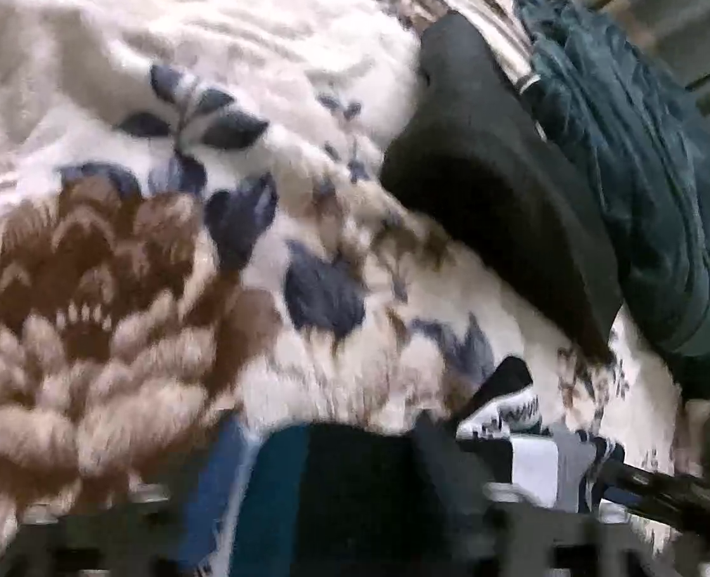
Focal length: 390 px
How far from the spot at (149, 167) is the spot at (596, 257)? Answer in metres. A rough figure will do. Answer in a sentence. The direct distance between the spot at (596, 257) and the spot at (149, 167) works out to 0.38 m.
Give the pixel coordinates of the fleecy cream blanket. (80, 94)
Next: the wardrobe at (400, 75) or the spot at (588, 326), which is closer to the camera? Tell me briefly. I can't spot any wardrobe.
Can you see the folded black garment? yes
